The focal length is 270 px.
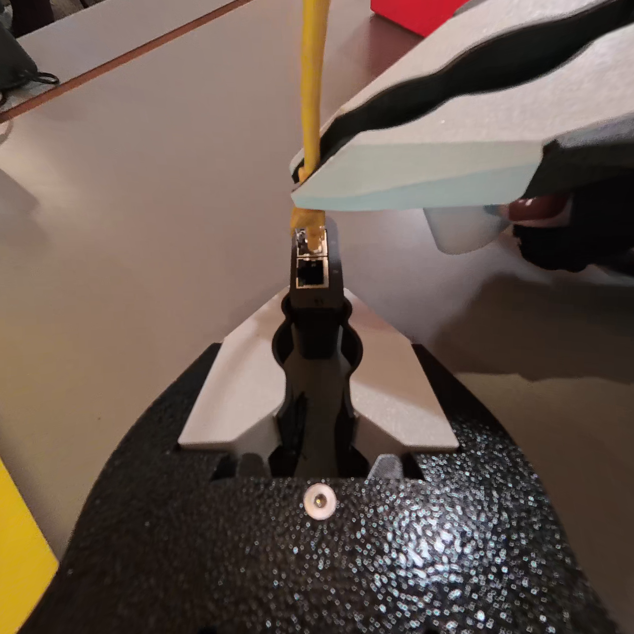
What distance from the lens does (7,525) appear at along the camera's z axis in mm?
124

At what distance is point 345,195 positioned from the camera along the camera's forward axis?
7.9 cm

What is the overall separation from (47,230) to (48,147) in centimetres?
10.7

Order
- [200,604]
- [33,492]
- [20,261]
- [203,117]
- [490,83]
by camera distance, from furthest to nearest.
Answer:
[203,117] > [20,261] > [33,492] > [490,83] > [200,604]

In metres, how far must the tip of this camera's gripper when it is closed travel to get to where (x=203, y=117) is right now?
0.223

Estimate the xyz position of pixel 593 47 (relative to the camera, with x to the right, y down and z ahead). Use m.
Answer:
(0.062, -0.060, 0.059)

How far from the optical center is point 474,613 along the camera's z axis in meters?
0.038

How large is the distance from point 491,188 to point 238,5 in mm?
461

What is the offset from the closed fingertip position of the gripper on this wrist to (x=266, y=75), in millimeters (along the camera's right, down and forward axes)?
(-51, -225, 116)

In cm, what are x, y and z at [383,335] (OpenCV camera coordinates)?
(2.4, 0.7, 9.6)

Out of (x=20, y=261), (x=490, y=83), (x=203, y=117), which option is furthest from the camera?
(x=203, y=117)

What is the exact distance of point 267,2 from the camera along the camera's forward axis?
325mm

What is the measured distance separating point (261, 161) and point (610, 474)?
0.285 m

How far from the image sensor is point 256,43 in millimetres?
291

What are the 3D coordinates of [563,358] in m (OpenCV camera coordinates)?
(0.131, 0.022, 0.141)

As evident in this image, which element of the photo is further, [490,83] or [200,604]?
[490,83]

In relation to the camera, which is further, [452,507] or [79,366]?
[79,366]

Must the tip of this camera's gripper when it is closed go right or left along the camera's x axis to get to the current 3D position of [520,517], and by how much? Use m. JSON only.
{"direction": "right", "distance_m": 0.039}

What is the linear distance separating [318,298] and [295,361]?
58 millimetres

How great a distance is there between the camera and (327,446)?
0.442ft

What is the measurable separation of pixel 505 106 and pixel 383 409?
7.8 centimetres

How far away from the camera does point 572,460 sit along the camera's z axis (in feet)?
0.406

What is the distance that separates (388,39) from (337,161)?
318mm

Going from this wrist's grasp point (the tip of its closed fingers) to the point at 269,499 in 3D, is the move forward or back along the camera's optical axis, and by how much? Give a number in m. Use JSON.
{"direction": "back", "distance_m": 0.102}

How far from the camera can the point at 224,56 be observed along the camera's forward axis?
0.287m

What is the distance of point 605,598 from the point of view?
10.5 cm

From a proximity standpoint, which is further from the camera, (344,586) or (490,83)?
(490,83)
